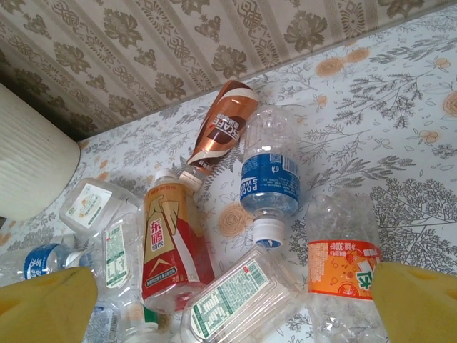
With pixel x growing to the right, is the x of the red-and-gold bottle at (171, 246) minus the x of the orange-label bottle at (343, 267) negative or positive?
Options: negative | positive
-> negative
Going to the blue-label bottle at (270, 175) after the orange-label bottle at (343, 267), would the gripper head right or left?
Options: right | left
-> left
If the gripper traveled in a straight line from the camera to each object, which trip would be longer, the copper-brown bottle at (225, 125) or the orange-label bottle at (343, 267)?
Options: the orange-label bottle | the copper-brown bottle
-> the copper-brown bottle
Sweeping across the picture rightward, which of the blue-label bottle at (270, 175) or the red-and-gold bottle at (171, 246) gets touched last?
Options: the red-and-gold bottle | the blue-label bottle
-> the blue-label bottle
